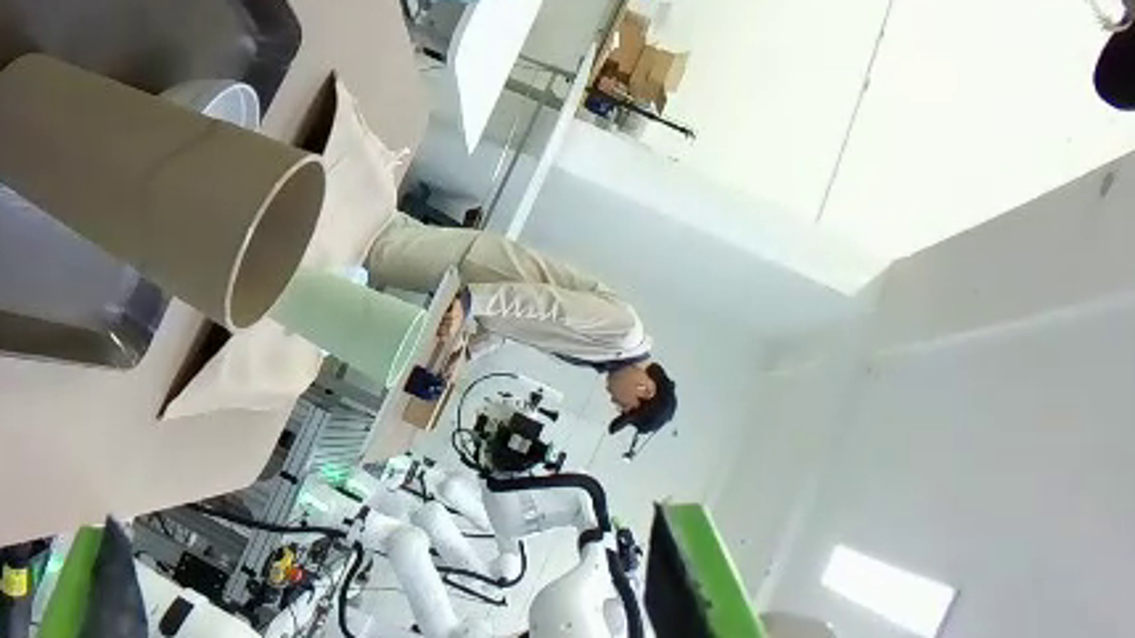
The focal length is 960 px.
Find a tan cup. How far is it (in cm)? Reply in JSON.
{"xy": [207, 205], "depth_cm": 38.1}
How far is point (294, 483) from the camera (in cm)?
259.9
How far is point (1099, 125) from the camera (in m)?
4.37
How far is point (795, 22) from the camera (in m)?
4.81
